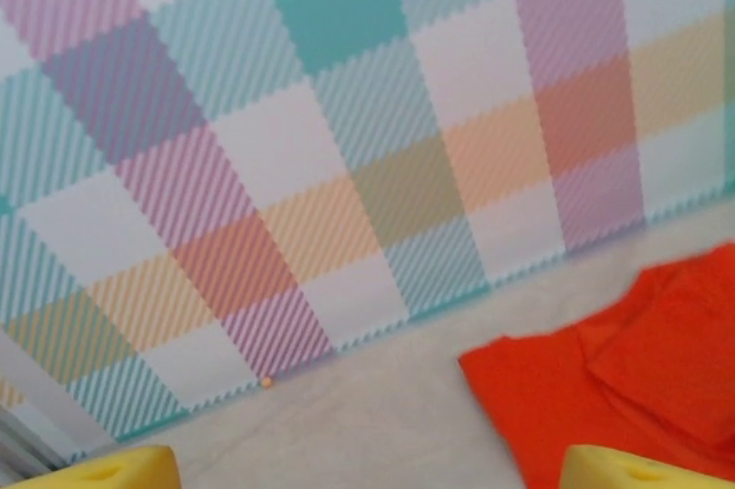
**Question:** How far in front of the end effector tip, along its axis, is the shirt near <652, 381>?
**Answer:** Around 24.6cm

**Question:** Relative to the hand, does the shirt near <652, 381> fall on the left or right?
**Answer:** Right

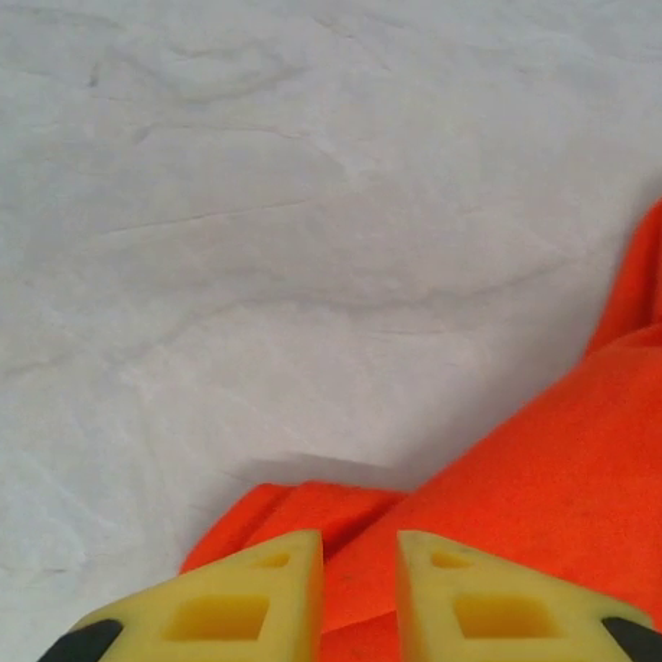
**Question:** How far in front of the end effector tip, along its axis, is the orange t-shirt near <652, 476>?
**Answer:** Around 9.7cm

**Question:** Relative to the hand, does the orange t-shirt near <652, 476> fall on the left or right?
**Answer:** Right

